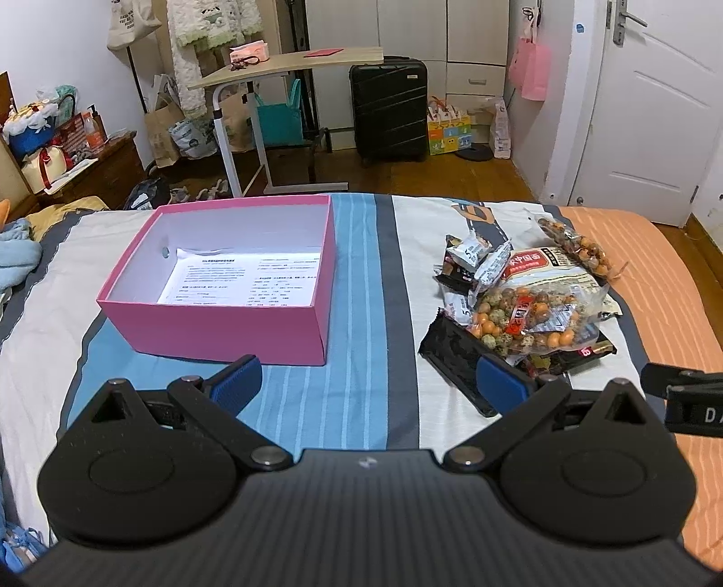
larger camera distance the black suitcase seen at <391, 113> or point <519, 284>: black suitcase seen at <391, 113>
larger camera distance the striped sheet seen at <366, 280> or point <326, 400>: striped sheet seen at <366, 280>
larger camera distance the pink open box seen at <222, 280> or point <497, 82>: point <497, 82>
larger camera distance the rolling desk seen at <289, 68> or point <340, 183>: point <340, 183>
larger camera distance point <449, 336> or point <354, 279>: point <354, 279>
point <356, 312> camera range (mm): 442
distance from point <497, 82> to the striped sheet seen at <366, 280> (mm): 1659
